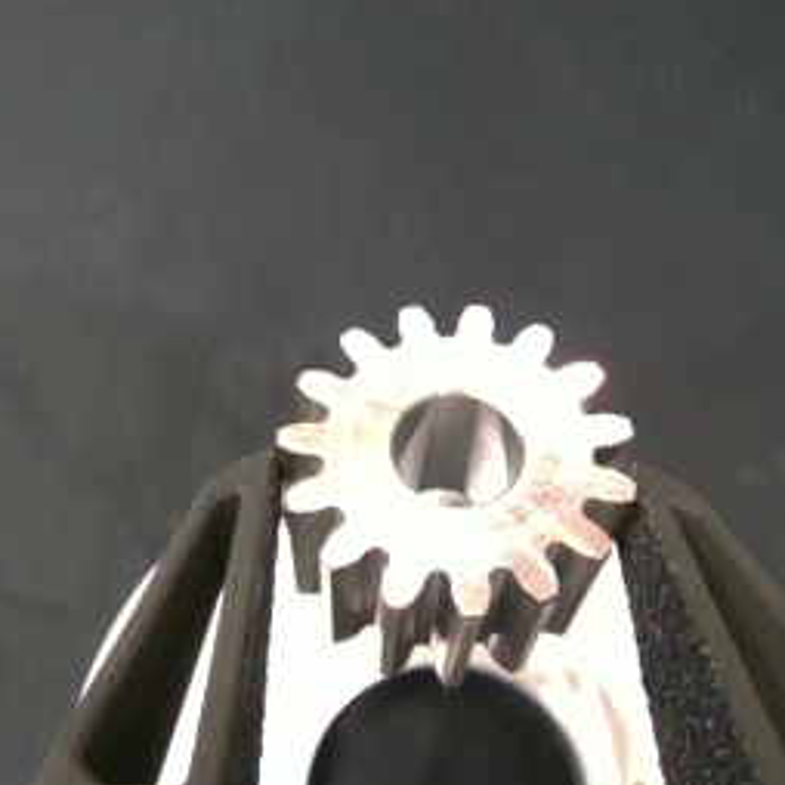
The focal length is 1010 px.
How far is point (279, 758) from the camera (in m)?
0.185
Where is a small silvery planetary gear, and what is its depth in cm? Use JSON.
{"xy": [449, 554], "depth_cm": 10.8}
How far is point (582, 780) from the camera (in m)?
0.187
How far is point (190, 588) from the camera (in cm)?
9.9
